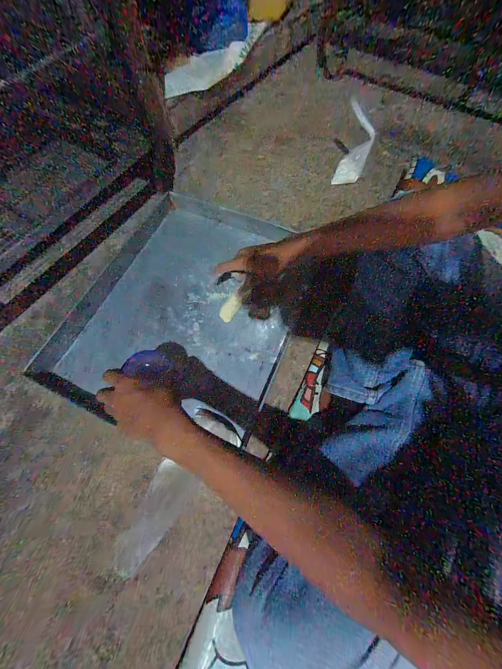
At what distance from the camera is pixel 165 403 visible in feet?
1.51

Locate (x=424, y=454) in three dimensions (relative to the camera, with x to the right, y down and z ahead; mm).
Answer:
(235, 162, 341)

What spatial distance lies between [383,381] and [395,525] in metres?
0.19

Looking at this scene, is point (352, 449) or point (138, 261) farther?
point (138, 261)

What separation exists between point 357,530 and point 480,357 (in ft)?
0.95

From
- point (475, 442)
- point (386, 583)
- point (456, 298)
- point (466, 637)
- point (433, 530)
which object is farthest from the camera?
point (456, 298)

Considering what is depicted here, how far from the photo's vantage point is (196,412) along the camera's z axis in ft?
1.48

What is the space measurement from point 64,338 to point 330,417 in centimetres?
52.7

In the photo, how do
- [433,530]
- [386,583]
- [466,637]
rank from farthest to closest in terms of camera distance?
[433,530] → [386,583] → [466,637]

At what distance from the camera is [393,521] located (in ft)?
0.97

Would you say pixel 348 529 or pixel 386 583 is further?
pixel 348 529

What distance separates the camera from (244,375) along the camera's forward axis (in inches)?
19.38

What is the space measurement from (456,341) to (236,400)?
0.37 metres

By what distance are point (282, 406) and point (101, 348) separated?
1.261 ft

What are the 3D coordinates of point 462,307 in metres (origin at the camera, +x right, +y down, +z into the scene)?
(0.313, -0.040, 0.371)

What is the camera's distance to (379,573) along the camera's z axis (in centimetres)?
25.6

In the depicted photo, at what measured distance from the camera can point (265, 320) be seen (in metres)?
0.52

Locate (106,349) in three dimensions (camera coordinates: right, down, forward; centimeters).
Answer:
(-30.0, 3.1, 50.9)

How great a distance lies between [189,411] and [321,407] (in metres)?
0.24

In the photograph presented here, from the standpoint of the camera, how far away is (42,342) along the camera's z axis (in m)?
0.47

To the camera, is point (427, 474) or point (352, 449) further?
point (352, 449)

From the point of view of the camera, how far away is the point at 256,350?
511 millimetres

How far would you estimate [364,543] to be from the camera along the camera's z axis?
0.929 feet
